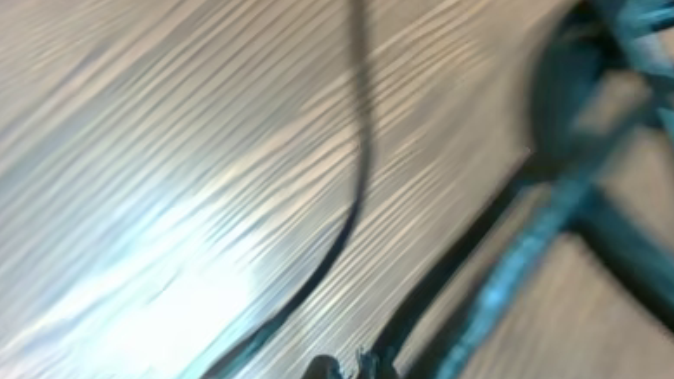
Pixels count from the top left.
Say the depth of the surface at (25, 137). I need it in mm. 337 mm.
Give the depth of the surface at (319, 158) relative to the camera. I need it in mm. 379 mm.
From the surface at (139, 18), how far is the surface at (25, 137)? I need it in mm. 112 mm.
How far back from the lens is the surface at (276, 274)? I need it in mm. 340 mm.
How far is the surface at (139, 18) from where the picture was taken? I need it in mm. 390 mm.
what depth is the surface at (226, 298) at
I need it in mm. 327 mm.
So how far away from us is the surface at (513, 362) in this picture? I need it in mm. 354 mm.
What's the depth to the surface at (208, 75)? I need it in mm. 384 mm.
